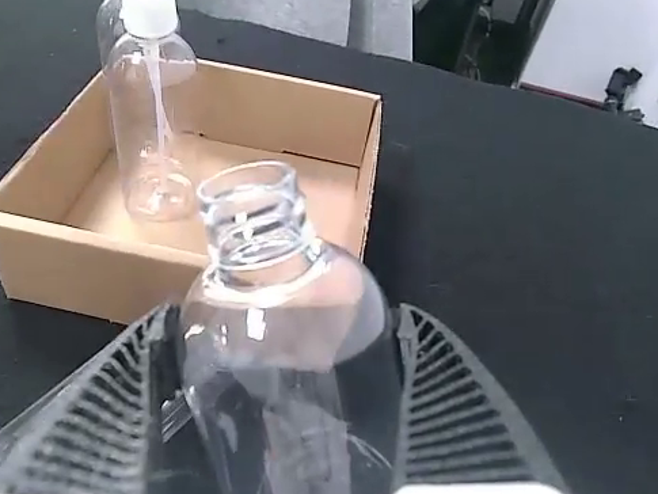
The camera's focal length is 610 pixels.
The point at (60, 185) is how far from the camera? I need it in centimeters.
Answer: It's roughly 28.3 cm from the lens.
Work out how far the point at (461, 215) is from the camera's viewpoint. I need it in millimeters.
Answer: Roughly 336 mm from the viewpoint.
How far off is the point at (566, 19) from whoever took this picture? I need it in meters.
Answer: Close to 1.067 m.
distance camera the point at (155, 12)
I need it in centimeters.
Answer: Approximately 23.3 cm.
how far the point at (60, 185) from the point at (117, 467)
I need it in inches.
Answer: approx 8.9 in
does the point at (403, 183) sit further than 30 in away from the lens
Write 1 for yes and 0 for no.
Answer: 0
